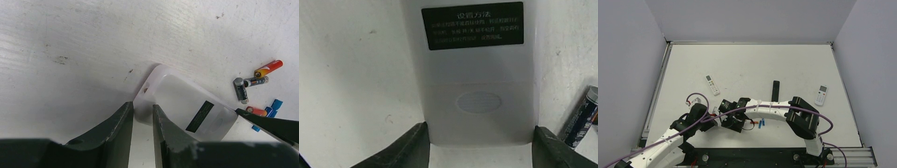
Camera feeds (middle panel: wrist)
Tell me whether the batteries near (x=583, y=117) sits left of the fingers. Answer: no
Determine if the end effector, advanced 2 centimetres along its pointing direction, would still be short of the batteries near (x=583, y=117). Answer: no
